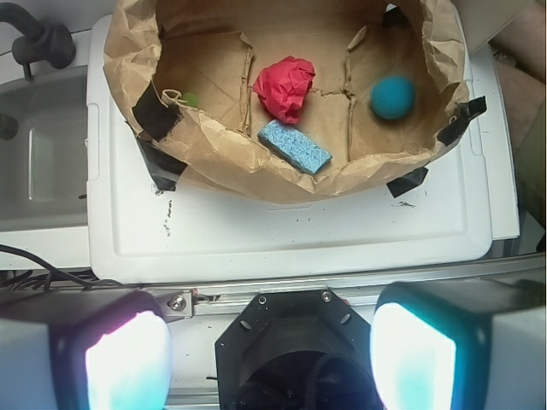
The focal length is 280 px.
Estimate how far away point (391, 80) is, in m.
0.255
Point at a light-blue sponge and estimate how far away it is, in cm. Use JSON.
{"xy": [295, 147], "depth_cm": 26.9}
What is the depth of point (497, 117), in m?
0.286
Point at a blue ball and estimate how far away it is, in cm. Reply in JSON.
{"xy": [391, 96], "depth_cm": 25.1}
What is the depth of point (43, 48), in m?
0.288
